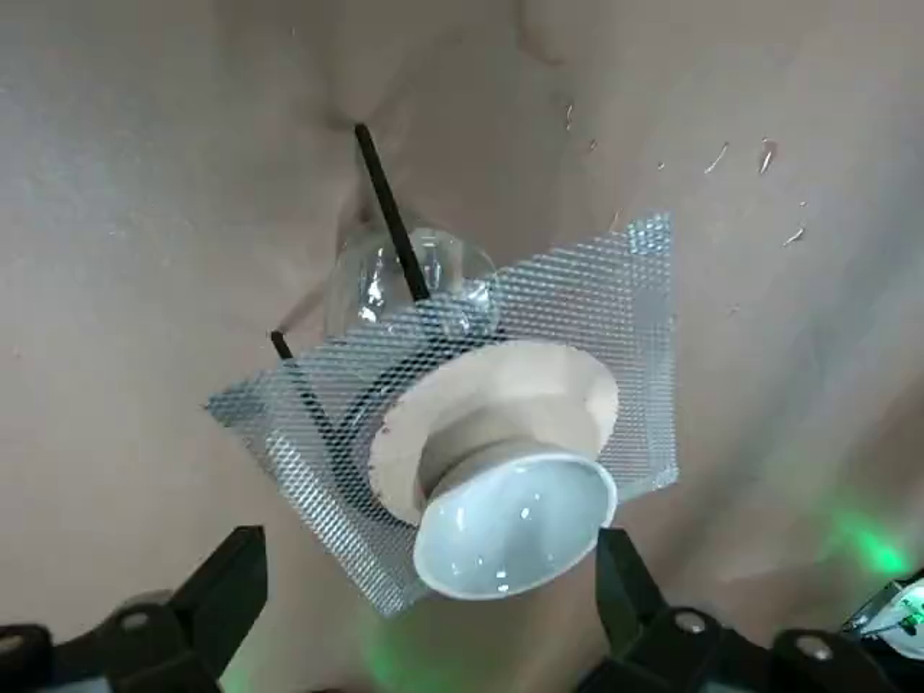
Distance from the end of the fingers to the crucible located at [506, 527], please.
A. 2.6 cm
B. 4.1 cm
A

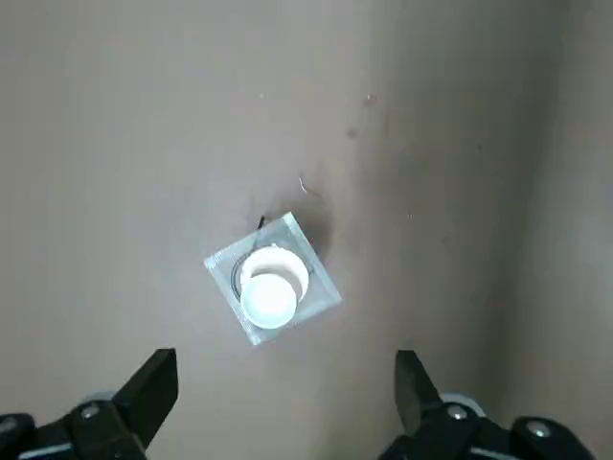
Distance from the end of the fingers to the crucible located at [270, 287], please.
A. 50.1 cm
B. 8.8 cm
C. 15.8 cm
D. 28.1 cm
D

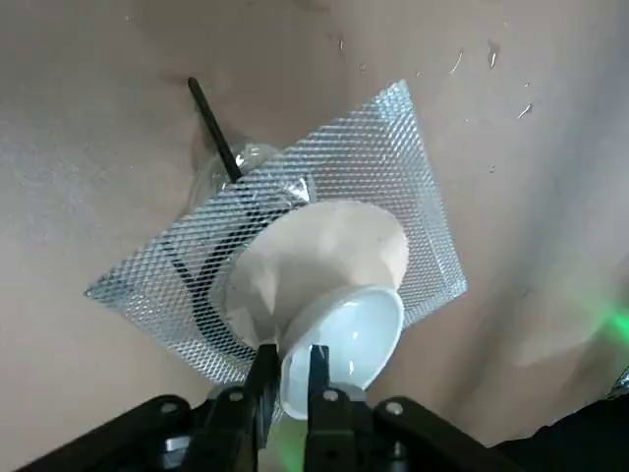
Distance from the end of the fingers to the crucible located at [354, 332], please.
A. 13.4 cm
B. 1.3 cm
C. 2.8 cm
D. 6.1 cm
C

